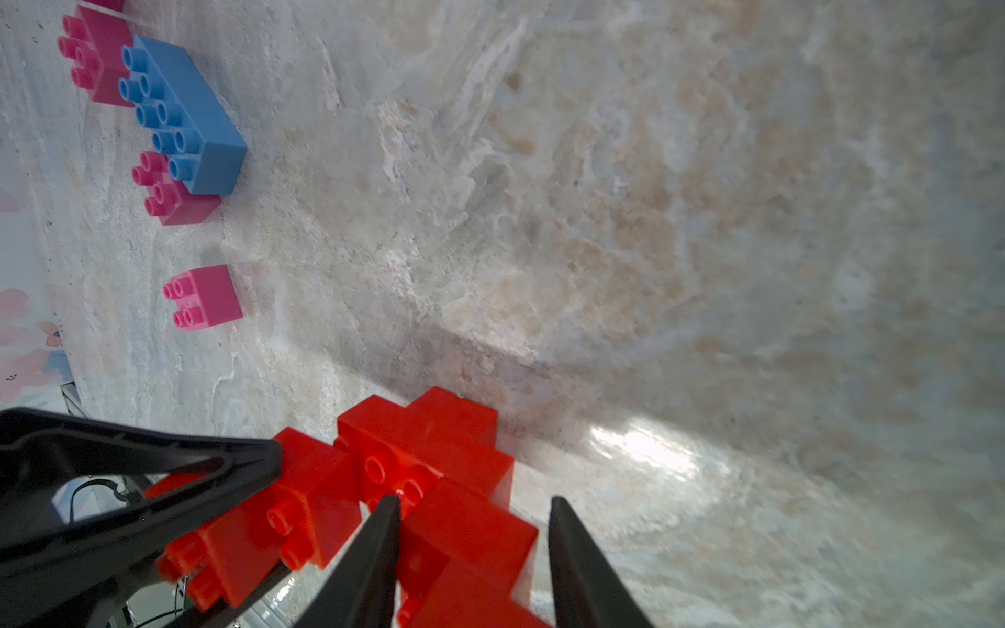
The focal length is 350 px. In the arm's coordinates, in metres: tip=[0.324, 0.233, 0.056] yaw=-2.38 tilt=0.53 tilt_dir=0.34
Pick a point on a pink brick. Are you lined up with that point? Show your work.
Pink brick: pixel (200, 291)
Spot straight below the gripper: (483, 515)
Gap right in the picture ≈ -0.194 m
Gap up in the picture ≈ 0.034 m
Picture right, in the arm's axes = (cos(yaw), sin(yaw)) = (cos(-2.38), sin(-2.38)) = (-0.724, -0.690)
Picture up, in the arm's axes = (-sin(yaw), cos(yaw)) = (0.690, -0.724)
Move = gap right × picture right + gap up × picture up = -0.194 × (-0.724, -0.690) + 0.034 × (0.690, -0.724) = (0.164, 0.109) m
Goal = tip + move = (0.324, 0.233) + (0.164, 0.109) = (0.488, 0.342) m
Distance to move = √(0.164² + 0.109²) = 0.197 m
Lined up (within 0.02 m)? 0.197 ≥ 0.02, so no
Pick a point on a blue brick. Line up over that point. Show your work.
Blue brick: pixel (179, 110)
Spot straight below the gripper: (483, 515)
Gap right in the picture ≈ -0.170 m
Gap up in the picture ≈ 0.117 m
Picture right, in the arm's axes = (cos(yaw), sin(yaw)) = (cos(-2.38), sin(-2.38)) = (-0.724, -0.690)
Picture up, in the arm's axes = (-sin(yaw), cos(yaw)) = (0.690, -0.724)
Move = gap right × picture right + gap up × picture up = -0.170 × (-0.724, -0.690) + 0.117 × (0.690, -0.724) = (0.204, 0.033) m
Goal = tip + move = (0.324, 0.233) + (0.204, 0.033) = (0.528, 0.266) m
Distance to move = √(0.204² + 0.033²) = 0.207 m
Already lined up (within 0.02 m)? 0.207 ≥ 0.02, so no
